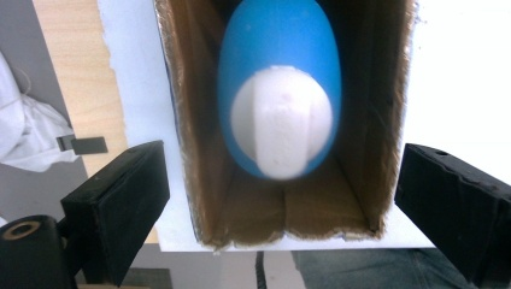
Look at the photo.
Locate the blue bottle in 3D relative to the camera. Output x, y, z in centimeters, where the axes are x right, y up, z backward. (0.7, 2.3, -8.1)
